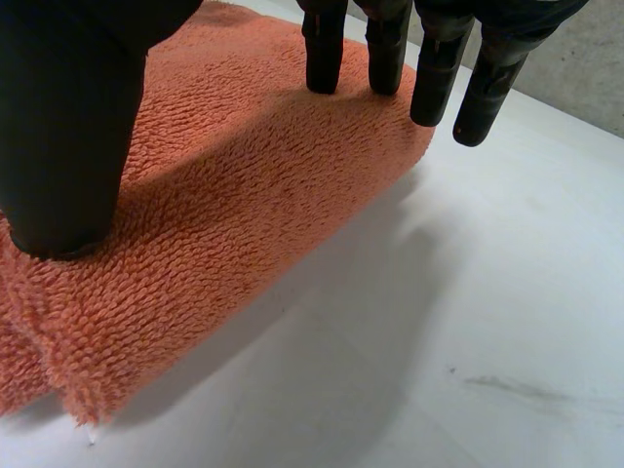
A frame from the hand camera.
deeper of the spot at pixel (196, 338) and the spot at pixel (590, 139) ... The spot at pixel (590, 139)
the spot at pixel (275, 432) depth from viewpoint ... 11.0 cm
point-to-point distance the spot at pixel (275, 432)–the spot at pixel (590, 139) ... 49.3 cm
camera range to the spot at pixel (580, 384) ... 15.0 cm
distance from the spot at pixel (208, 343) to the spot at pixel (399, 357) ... 6.8 cm
